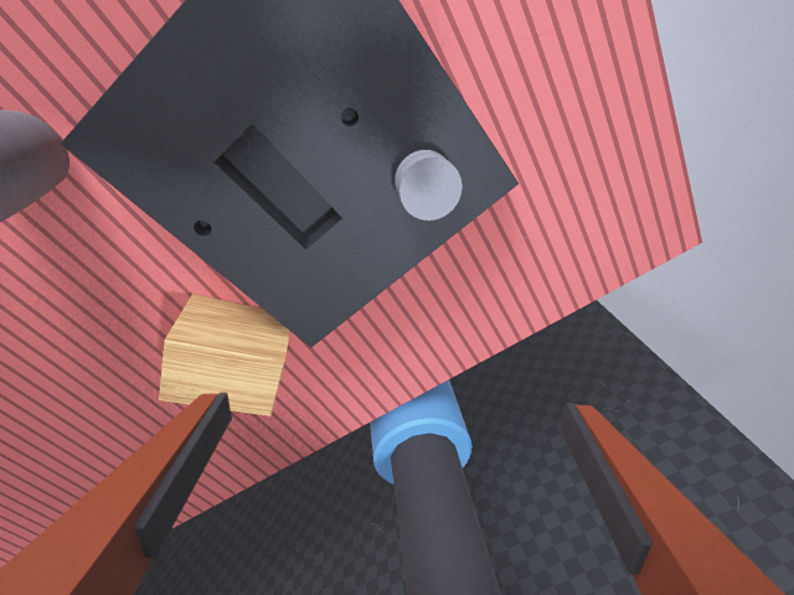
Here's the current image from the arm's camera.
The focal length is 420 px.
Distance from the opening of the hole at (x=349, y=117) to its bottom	0.9 centimeters
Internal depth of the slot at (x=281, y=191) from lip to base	2.1 centimeters
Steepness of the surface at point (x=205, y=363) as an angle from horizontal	0°
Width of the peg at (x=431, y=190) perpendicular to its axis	3.4 centimeters
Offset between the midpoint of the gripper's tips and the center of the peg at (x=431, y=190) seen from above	4.2 centimeters
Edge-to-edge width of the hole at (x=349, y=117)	0.9 centimeters
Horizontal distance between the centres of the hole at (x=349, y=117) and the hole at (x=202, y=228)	10.4 centimeters
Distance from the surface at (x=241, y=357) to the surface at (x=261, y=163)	11.7 centimeters
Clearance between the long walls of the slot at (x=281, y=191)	3.0 centimeters
